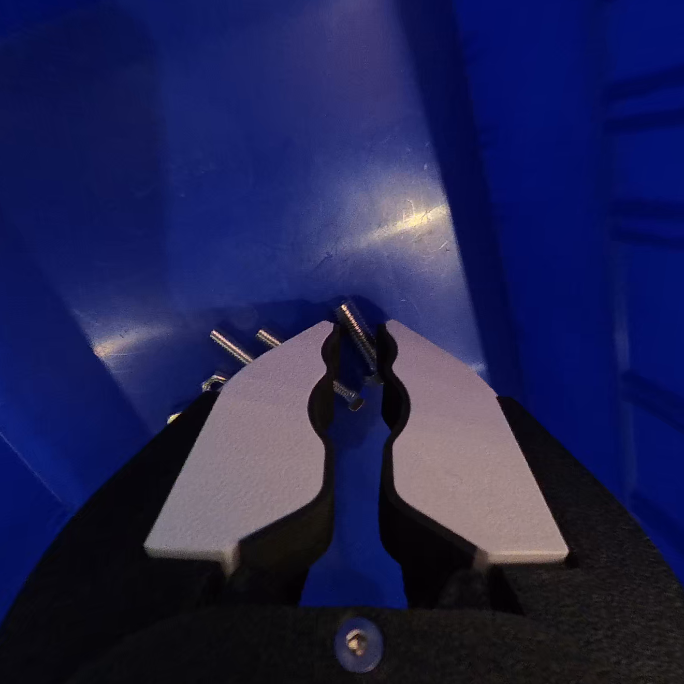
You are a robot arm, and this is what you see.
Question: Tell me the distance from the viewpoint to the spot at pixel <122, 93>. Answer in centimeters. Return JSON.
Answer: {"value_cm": 11.7}

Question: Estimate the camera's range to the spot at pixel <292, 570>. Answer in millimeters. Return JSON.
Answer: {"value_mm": 73}

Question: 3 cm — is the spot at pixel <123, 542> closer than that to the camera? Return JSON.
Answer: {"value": false}

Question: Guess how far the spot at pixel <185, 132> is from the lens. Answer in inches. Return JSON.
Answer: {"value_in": 4.8}

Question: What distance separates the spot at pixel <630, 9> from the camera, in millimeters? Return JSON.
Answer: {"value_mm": 72}

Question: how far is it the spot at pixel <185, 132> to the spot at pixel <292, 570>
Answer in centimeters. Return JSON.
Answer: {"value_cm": 11.6}

